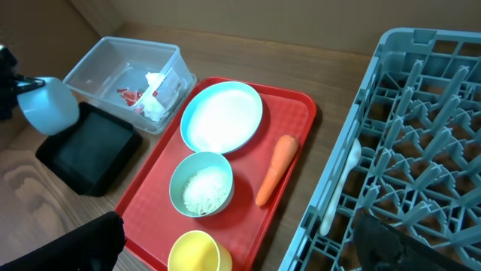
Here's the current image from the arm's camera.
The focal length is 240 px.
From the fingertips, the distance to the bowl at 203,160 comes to 369 mm.
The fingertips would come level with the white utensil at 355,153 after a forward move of 253 mm.
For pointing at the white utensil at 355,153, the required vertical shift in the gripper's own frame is down.
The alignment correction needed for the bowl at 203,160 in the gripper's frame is 67 mm left and 163 mm down.
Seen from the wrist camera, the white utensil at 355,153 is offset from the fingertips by 176 mm right.
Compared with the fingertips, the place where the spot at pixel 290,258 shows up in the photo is lower.
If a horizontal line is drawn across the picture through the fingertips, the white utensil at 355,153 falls above it.
